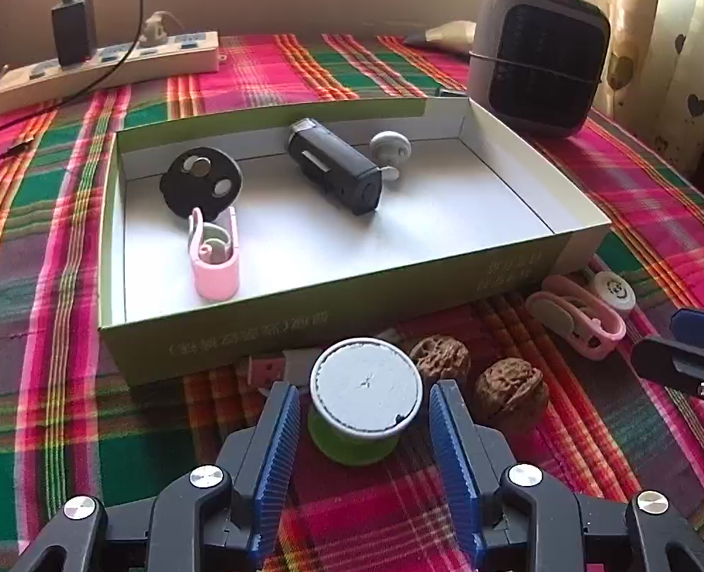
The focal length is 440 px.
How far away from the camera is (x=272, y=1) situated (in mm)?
500

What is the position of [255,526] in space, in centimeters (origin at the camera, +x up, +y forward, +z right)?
(-4.4, 7.0, -1.8)

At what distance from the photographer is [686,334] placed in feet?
0.550

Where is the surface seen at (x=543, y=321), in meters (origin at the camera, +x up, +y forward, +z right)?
(-0.017, 0.189, 0.089)

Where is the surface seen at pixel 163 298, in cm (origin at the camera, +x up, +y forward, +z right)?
(-0.6, 17.6, -8.2)

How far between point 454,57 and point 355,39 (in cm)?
12.9

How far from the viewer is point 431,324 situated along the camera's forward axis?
0.611 ft

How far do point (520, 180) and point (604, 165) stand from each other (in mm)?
144

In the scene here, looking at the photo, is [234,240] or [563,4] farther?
[563,4]

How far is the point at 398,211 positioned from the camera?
0.237 meters

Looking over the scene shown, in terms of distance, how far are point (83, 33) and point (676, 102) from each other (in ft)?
3.343

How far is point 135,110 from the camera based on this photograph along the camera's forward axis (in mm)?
302

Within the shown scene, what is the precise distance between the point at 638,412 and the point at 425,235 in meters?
0.141

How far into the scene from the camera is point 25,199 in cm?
21.5

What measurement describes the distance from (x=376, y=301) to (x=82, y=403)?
122mm

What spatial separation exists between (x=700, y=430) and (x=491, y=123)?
0.229 m

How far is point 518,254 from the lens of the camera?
0.592 ft

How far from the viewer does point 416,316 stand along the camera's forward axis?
187 mm

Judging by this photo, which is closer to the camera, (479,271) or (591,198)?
(479,271)

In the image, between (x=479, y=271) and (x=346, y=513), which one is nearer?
(x=346, y=513)

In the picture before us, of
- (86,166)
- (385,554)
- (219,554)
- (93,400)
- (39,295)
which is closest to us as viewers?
(219,554)

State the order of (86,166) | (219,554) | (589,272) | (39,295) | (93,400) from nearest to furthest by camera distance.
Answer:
(219,554), (93,400), (39,295), (589,272), (86,166)

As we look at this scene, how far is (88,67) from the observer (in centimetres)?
32.2
